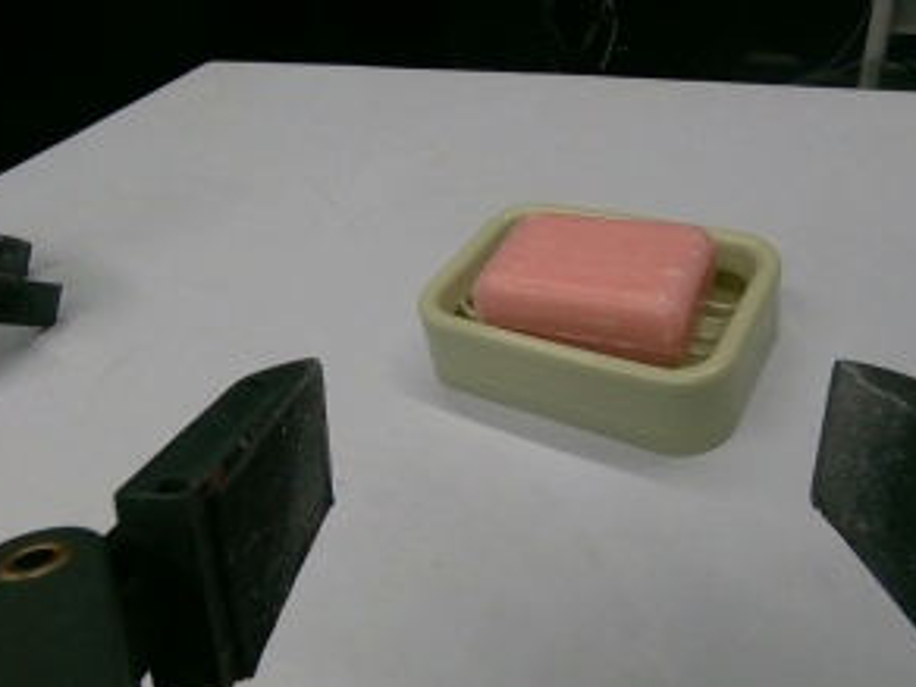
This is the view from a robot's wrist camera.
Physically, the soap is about 7.6 cm in length.
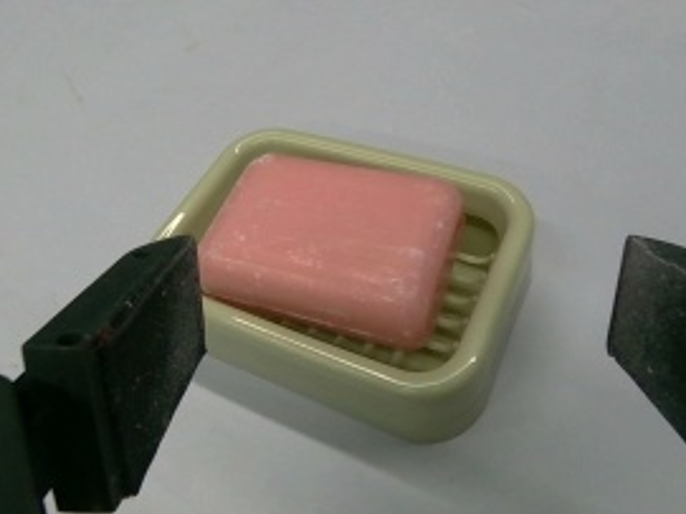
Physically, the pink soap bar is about 7.5 cm in length.
